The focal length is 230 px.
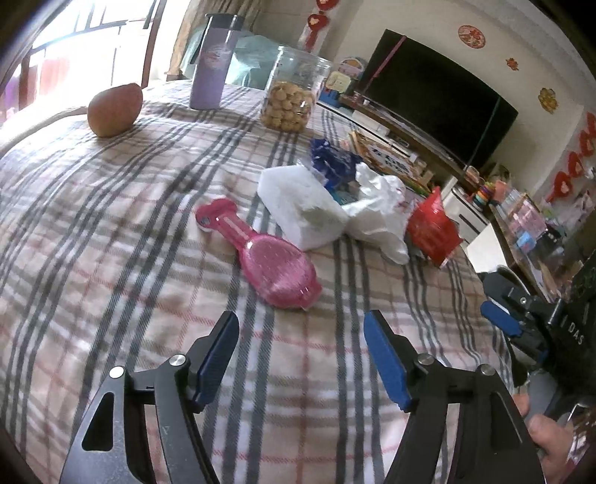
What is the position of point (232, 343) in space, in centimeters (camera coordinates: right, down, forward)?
(-3.2, 4.1, 9.8)

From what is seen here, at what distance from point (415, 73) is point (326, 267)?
6.194 ft

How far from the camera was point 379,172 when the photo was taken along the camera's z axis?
30.5 centimetres

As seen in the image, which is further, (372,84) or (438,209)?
(372,84)

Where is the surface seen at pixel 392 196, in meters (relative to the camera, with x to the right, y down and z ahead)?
(0.071, -0.047, 0.166)

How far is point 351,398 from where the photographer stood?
0.414 feet

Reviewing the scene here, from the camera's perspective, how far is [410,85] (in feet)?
4.072

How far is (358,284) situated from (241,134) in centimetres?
27.0

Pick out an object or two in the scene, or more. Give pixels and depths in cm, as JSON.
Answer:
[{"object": "crumpled white plastic bag", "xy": [376, 212], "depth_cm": 16.7}]

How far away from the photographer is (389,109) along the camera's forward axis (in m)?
1.454

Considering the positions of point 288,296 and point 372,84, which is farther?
point 372,84

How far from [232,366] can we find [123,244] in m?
0.117

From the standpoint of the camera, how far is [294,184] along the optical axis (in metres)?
0.192

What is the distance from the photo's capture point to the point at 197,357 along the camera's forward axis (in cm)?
7.3

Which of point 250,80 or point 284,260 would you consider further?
point 250,80

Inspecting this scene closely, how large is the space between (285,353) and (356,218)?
0.120 metres

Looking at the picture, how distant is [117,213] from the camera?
0.141 m

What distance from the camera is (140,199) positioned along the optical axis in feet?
0.509
